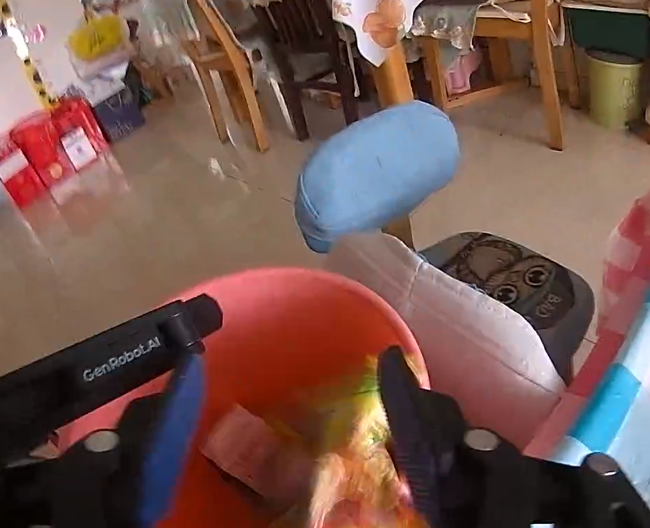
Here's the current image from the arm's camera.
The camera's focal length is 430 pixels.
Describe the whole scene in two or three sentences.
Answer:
A black gripper reaches over an open red-orange bin with colourful wrappers inside. Behind it is a room with a shiny tiled floor, wooden chairs and a table with a cloth. Red boxes or bags stand on the floor at the left, and a blue rounded cushion-like object is near the middle.
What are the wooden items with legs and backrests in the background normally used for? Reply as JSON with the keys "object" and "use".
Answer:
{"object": "chair", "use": "sitting on"}
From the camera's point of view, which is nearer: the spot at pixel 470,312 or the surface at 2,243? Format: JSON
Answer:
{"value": "spot at pixel 470,312"}
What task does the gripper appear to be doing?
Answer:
Handling wrappers in a bin
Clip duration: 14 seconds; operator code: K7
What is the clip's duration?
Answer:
14 seconds
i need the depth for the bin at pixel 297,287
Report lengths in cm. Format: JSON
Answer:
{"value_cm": 26.9}
